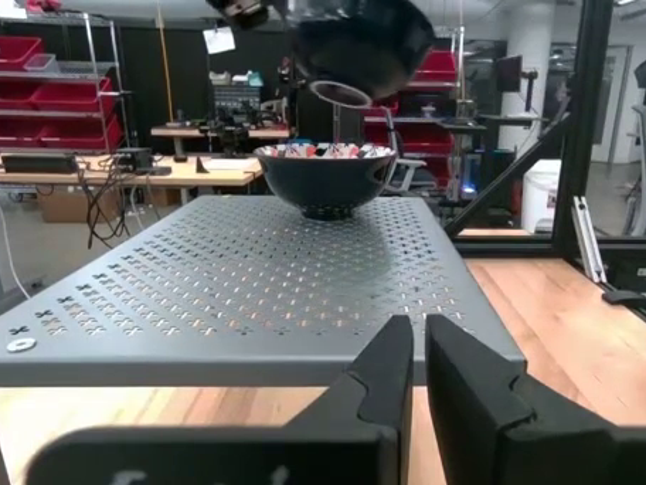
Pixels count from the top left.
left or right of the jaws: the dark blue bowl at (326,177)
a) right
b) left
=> b
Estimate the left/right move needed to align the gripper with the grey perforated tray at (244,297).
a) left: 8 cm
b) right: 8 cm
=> a
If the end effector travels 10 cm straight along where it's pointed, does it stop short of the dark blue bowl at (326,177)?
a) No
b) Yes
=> b
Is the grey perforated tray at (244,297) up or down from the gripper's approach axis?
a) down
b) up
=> a
